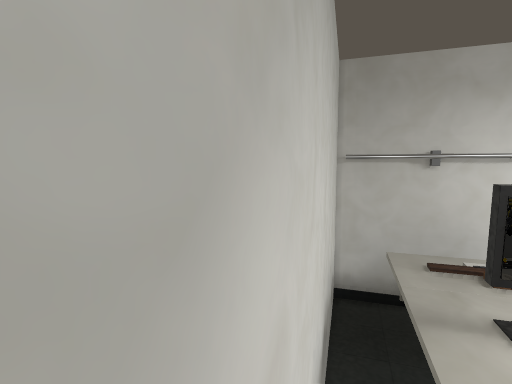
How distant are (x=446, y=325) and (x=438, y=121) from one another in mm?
2200

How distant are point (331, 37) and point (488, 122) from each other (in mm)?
2180

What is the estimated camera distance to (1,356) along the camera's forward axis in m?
0.101

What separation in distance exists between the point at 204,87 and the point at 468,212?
3630 mm

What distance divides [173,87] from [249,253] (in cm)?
22.8

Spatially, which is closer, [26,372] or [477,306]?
[26,372]

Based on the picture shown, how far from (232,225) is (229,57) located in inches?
6.65

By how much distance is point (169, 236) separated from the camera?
7.70 inches

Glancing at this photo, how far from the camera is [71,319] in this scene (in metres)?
0.127

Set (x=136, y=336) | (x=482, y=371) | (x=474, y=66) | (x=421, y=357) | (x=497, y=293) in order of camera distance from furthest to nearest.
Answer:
(x=474, y=66) > (x=421, y=357) > (x=497, y=293) > (x=482, y=371) > (x=136, y=336)

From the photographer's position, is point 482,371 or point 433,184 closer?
point 482,371

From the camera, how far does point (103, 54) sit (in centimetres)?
13.9

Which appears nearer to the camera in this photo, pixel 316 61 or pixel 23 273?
pixel 23 273

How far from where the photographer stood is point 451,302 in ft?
6.238

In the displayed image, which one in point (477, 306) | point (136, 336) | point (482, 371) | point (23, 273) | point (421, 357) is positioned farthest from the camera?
point (421, 357)

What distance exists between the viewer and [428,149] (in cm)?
308.6

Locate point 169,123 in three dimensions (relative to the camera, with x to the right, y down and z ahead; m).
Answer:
(-0.057, -0.045, 0.192)

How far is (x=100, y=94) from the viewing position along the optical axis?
13.8cm

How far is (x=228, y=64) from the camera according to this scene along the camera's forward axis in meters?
0.283

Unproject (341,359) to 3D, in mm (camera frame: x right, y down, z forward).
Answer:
(733, 1436, 2479)

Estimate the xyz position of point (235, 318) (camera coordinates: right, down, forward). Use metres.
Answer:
(-0.023, 0.140, 0.321)

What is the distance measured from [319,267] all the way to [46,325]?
1391 millimetres

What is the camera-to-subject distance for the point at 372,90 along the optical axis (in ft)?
10.429
